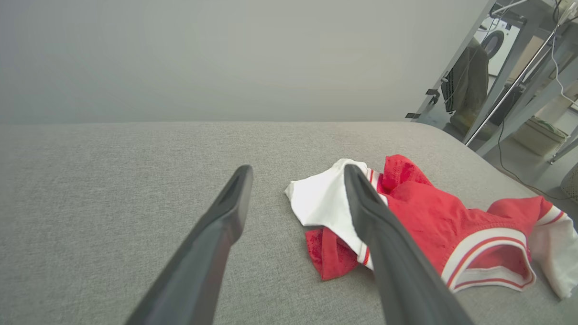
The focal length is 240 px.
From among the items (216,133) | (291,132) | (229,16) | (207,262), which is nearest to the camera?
(207,262)

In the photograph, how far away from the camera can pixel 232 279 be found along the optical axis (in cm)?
18.9

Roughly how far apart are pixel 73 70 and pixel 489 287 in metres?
0.740

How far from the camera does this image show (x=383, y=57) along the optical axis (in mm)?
604

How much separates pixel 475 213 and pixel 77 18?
66.0 centimetres

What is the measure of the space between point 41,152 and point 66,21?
11.75 inches

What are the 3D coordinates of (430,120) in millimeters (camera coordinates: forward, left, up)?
(1619, -993, 295)

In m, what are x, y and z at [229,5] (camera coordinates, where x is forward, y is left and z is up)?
(0.431, 0.114, 0.300)

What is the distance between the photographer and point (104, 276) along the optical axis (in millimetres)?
169

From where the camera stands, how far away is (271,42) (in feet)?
1.644

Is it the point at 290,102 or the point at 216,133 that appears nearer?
the point at 216,133

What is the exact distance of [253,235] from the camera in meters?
0.221

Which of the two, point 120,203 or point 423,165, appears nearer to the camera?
point 120,203

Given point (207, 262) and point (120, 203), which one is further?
point (120, 203)

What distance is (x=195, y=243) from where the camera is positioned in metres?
0.068

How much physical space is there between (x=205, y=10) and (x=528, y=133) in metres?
2.765

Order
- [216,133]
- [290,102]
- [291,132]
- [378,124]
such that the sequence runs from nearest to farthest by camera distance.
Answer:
1. [216,133]
2. [291,132]
3. [378,124]
4. [290,102]

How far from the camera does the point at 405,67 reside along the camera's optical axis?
0.646 metres

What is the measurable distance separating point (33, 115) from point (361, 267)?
2.254ft

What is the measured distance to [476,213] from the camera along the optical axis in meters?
0.247

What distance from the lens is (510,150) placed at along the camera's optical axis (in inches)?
72.44

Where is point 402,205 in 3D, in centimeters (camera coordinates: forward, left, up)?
(22.8, -11.1, -4.2)

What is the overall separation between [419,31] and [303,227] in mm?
612
